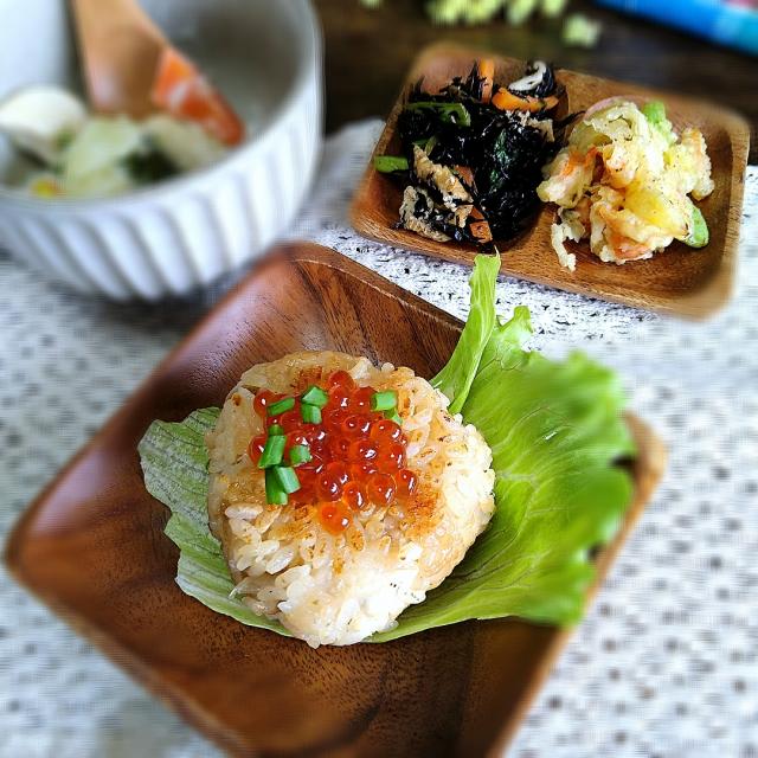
Give the depth of the grilled rice ball relative to the camera. I need it in centimetres. Just the number.
35.7
Along the viewing direction, how far away is the green lettuce leaf at (531, 480) in centimetres? Just the number.
37.4
am i right that the surface at (461, 225) is further from camera than the surface at (366, 403)
Reply YES or NO.
YES
Which is closer: the surface at (449, 605), the surface at (535, 245)?
surface at (449, 605)
Roughly how far is the grilled rice ball at (366, 532) from the green lettuce leaf at (531, 480) in the actual scene in centimetres? Just the number.
5.3
